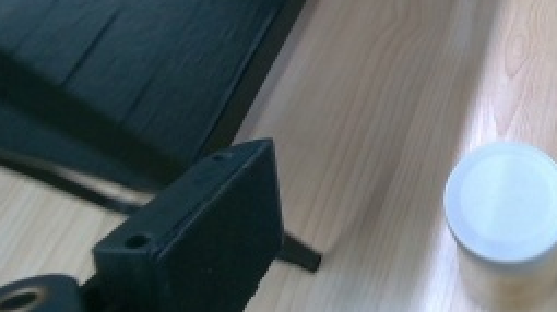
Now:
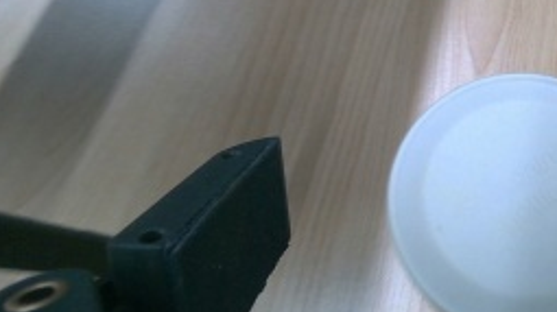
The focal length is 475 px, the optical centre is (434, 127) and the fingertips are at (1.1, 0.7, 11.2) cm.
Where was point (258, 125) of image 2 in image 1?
[348, 165]
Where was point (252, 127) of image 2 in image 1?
[343, 166]
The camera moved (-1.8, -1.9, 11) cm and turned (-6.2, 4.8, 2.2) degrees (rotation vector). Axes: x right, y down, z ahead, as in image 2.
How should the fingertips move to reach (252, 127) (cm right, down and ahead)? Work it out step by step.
Match in image 1: (343, 166)
Lens distortion: too large to triangulate
Depth by eye ≈ 25.0 cm
Right of the camera = (x − centre x) × depth / focal length = (252 − 434) × 25.0 / 475 = -9.6 cm
Down from the camera = (y − centre y) × depth / focal length = (127 − 127) × 25.0 / 475 = 0.0 cm
From the fingertips = (right, down, depth) − fingertips = (-9.6, 0.0, 25.0) − (1.1, 0.7, 11.2) = (-10.7, -0.7, 13.8) cm
Between the fingers? no
